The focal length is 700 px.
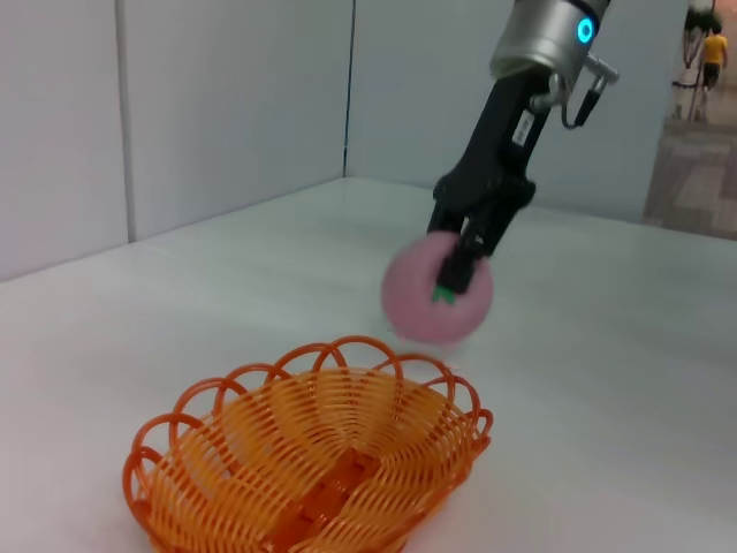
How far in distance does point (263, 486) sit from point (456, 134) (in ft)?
2.057

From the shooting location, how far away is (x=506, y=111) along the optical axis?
39.3 cm

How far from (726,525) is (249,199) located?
555 millimetres

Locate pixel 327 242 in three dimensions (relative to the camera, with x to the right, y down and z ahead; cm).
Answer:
(-3.1, -3.5, 65.1)

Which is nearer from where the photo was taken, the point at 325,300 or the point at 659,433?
the point at 659,433

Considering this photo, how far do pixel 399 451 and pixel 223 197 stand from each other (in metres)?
0.444

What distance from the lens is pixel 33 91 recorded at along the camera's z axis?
496 millimetres

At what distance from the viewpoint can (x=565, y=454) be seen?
0.344 meters

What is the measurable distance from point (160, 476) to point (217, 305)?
24.4cm

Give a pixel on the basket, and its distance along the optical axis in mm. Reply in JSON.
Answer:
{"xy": [312, 462], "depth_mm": 311}

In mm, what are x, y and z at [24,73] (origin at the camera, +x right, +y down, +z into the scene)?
(-231, -142, 487)

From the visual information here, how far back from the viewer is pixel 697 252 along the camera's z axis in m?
0.664

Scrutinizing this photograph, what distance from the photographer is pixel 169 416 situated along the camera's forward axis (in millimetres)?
277

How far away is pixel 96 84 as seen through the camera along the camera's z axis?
54.1 cm

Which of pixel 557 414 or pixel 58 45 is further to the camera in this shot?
pixel 58 45

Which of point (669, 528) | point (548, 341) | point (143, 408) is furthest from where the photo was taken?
point (548, 341)

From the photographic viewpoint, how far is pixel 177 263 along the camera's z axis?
58.0 centimetres

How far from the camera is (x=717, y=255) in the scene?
65.8cm
